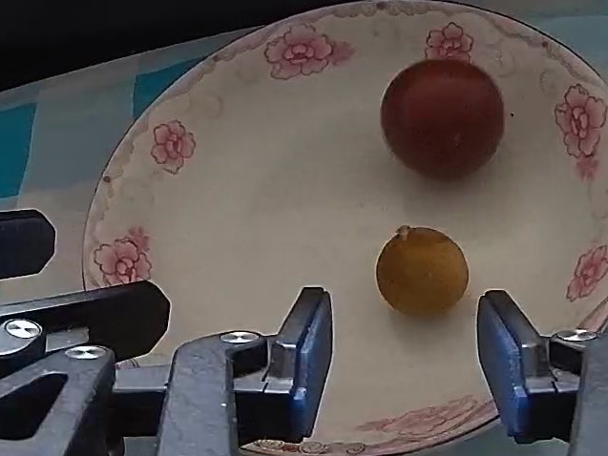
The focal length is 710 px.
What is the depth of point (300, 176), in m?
0.260
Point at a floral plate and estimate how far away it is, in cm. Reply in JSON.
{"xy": [136, 197], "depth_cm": 24.1}
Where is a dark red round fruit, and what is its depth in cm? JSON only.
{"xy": [444, 118], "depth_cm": 22.6}
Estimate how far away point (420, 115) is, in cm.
22.7
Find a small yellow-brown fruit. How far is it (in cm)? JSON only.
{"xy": [420, 271], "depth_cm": 20.5}
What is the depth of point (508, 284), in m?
0.216
